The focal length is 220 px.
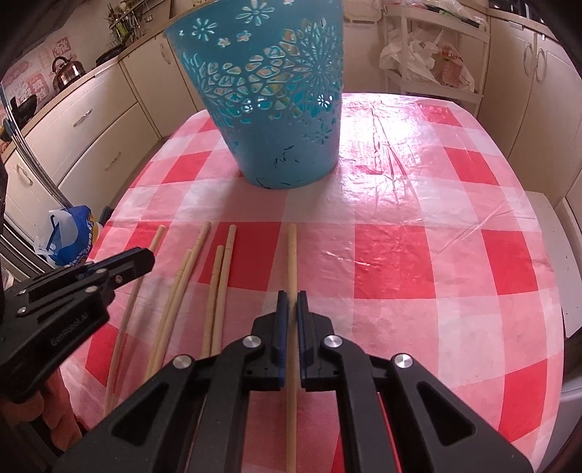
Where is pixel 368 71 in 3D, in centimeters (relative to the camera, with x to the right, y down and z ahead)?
(32.7, -73.9, 71.1)

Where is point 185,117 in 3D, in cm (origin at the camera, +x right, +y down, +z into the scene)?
(-63.5, -74.9, 106.8)

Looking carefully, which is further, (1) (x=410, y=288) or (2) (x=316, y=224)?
(2) (x=316, y=224)

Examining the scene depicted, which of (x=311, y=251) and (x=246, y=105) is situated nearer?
(x=246, y=105)

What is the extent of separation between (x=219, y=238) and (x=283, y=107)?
0.360 feet

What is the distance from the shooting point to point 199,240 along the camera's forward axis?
6.73 inches

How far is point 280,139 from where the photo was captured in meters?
0.146

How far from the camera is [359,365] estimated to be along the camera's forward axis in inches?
2.41

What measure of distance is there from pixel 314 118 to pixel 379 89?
95.5 cm

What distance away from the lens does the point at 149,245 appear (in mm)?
183

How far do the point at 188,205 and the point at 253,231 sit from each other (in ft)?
0.275

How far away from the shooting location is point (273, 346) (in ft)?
0.241

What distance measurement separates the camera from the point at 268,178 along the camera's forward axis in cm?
18.2

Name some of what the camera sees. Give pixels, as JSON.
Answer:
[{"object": "kettle", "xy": [67, 73]}]

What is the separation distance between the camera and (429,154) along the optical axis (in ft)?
0.613

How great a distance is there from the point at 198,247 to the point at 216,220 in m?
0.030

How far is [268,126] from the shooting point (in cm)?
13.5

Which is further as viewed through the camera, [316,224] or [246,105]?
[316,224]
